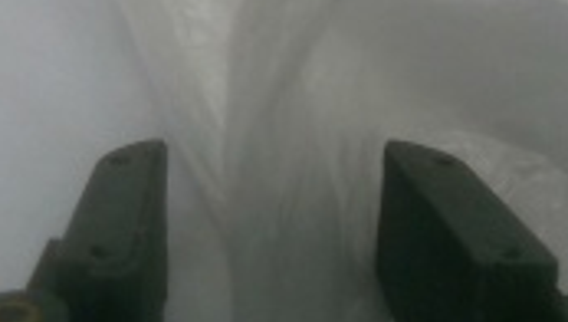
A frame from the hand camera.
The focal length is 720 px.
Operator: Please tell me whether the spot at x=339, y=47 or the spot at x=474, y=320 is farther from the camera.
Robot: The spot at x=339, y=47
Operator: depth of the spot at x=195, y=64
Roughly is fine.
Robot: Approx. 11 cm
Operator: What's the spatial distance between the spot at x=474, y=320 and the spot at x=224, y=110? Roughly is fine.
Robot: Approx. 5 cm
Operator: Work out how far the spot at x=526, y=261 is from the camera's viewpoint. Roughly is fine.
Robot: Approx. 7 cm
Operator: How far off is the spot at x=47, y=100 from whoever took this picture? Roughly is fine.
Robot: Approx. 12 cm
